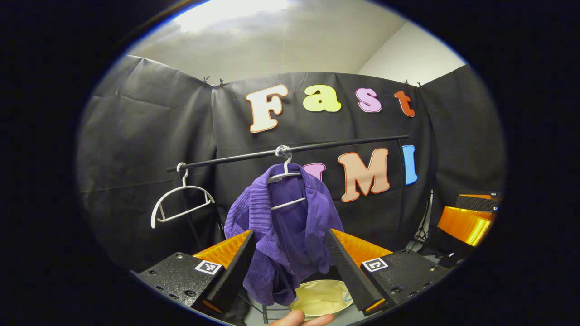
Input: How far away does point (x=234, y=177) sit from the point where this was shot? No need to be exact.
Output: 754 mm
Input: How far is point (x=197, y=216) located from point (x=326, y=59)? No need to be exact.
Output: 2470 mm
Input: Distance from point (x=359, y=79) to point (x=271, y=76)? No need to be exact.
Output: 618 mm
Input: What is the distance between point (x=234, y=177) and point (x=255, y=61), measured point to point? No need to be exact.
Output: 1704 mm
